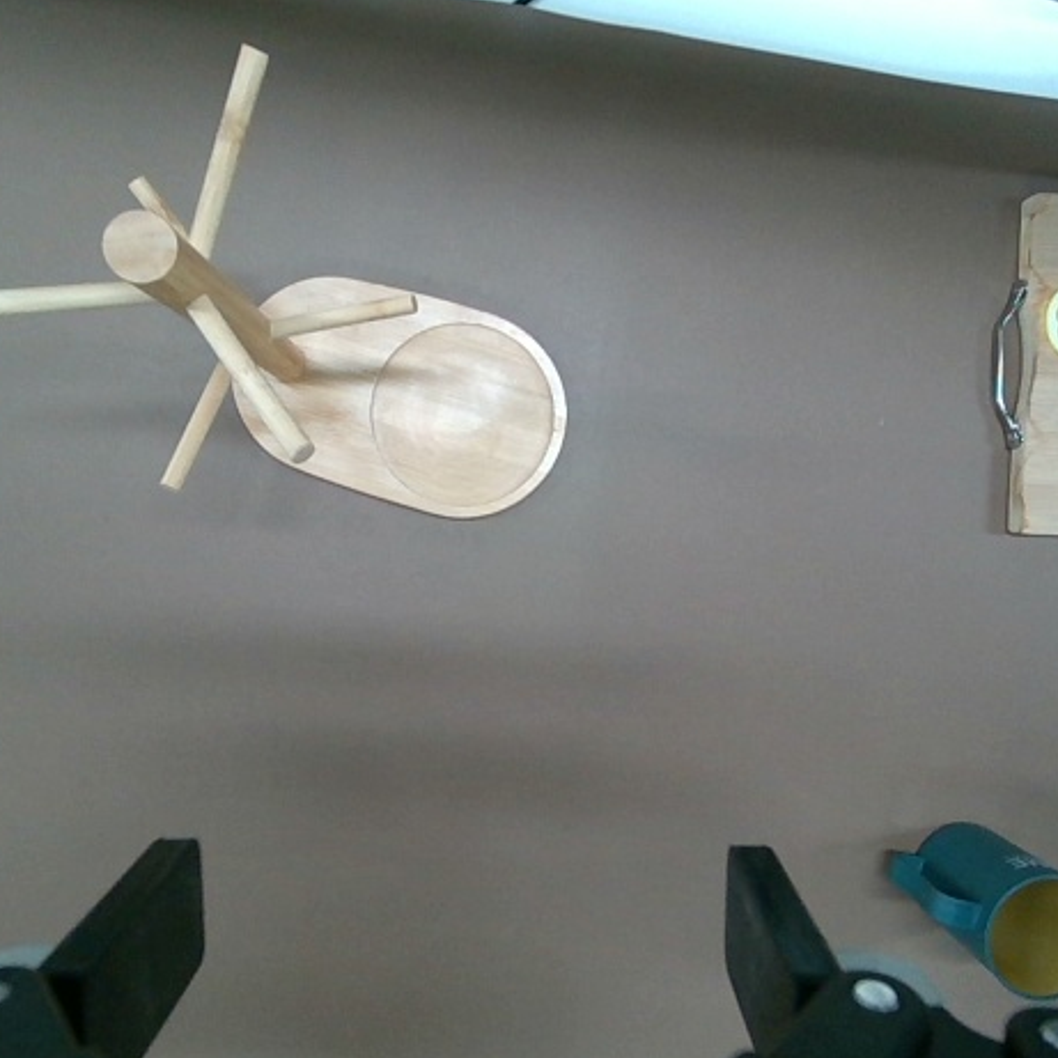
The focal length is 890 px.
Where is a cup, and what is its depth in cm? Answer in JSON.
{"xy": [1029, 921], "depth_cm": 58.4}
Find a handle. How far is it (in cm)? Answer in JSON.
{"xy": [958, 914], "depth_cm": 55.9}
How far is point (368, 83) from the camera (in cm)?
57.7
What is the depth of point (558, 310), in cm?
59.6
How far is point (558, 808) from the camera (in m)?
0.612
